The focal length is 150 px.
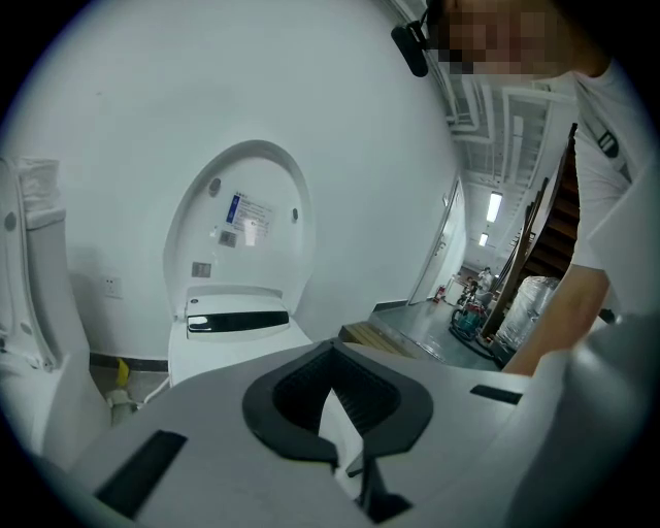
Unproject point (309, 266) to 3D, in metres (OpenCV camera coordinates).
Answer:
(-0.075, 0.006, 0.552)

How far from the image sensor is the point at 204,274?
0.358 m

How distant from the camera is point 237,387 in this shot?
0.168 feet

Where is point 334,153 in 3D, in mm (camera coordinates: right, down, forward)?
(17, -481, 585)

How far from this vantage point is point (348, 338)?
1.117 m

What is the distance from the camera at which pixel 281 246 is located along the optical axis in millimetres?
518

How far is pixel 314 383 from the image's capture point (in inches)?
3.17

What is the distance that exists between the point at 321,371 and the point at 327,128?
76.5cm

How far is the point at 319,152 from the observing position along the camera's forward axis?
0.545 metres

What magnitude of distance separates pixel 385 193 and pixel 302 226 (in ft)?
2.055

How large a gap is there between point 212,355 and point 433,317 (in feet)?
8.287

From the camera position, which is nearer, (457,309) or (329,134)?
(329,134)

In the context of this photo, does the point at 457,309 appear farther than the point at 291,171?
Yes

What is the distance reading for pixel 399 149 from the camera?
32.35 inches

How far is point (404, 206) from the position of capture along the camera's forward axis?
1.072m

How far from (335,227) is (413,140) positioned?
0.928 meters

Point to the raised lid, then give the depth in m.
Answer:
[249,207], 0.420 m

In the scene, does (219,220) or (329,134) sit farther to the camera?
(329,134)
